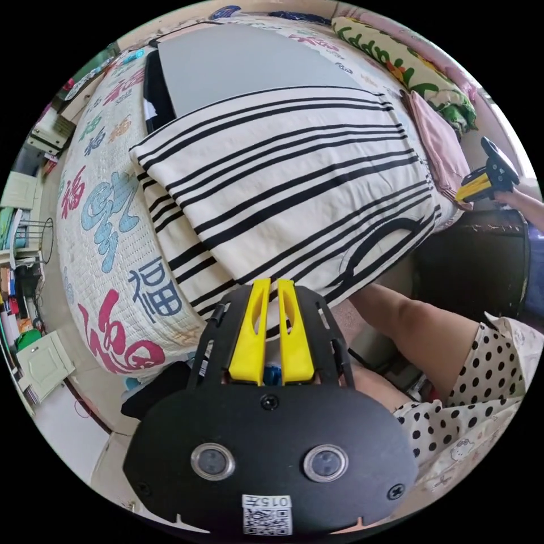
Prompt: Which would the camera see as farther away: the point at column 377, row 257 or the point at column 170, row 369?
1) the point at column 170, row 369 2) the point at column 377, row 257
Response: 1) the point at column 170, row 369

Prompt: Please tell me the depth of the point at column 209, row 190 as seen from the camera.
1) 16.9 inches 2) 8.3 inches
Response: 2) 8.3 inches

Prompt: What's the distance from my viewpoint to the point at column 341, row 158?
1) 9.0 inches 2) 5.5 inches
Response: 1) 9.0 inches

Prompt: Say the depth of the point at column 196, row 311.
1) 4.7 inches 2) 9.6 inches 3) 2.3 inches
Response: 2) 9.6 inches

